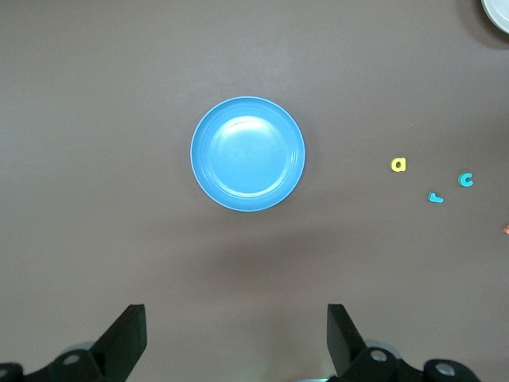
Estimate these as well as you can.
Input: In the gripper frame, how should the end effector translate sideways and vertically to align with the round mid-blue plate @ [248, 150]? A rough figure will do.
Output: 1 centimeter to the left, then 11 centimeters up
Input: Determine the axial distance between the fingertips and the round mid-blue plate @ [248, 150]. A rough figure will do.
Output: 39 centimeters
